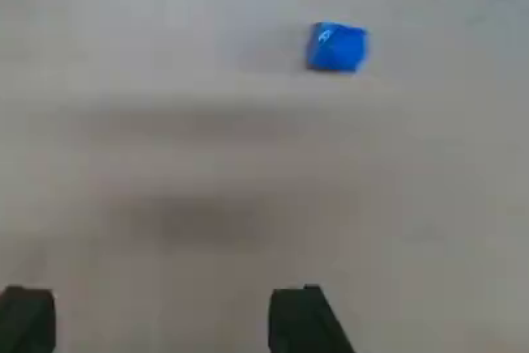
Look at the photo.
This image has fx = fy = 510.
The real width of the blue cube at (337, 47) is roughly 4.0 centimeters.
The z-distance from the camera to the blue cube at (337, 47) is 34.9 centimeters.
